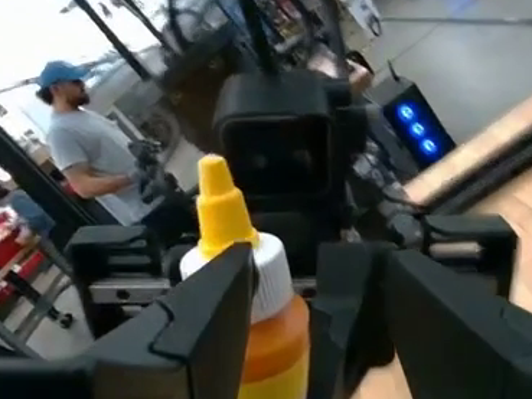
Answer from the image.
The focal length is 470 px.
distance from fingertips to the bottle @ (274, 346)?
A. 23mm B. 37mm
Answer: A
